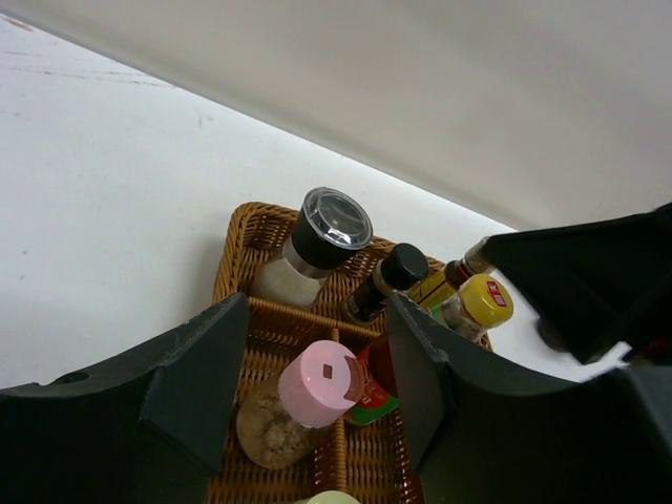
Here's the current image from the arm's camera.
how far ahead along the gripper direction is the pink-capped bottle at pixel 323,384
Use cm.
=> Approximately 1.6 centimetres.
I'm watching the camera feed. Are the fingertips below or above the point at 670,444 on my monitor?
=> Above.
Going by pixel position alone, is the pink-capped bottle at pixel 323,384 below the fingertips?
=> Yes.
